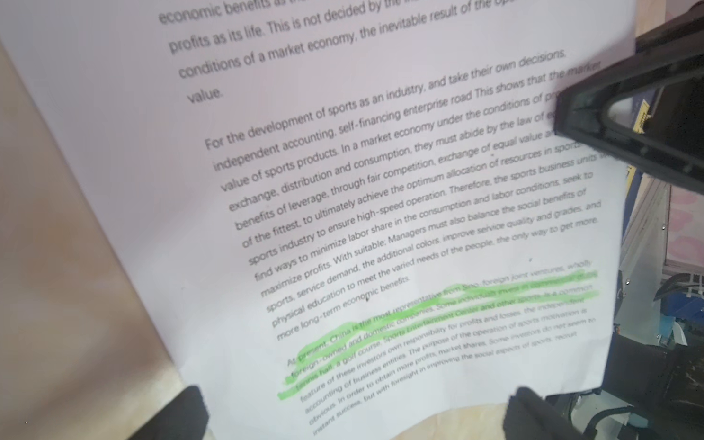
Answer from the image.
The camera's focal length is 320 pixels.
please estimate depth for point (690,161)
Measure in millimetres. I'd say 109 millimetres.
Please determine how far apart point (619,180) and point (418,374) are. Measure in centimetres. 13.0 centimetres
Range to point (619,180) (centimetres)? The camera is 13.9 centimetres from point (619,180).
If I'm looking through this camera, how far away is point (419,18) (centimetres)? Looks like 10.5 centimetres.
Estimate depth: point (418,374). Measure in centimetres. Approximately 17.2 centimetres.
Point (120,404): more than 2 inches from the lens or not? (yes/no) Yes.
